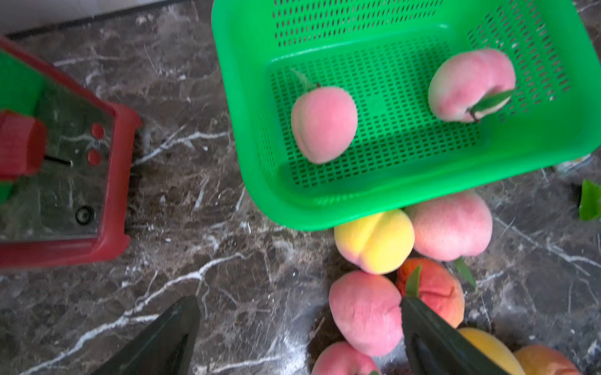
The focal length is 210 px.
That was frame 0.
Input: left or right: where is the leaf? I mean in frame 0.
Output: Right
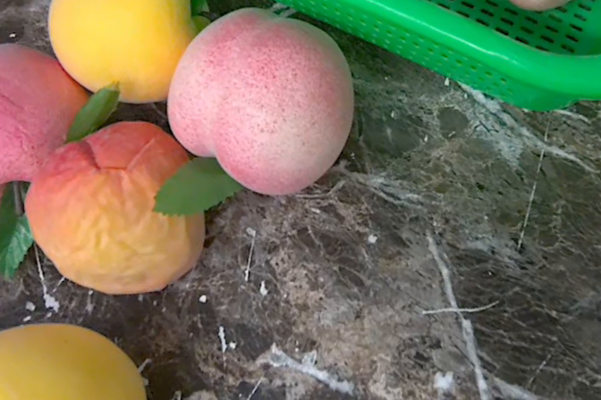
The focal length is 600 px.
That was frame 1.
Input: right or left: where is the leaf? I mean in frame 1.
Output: Left
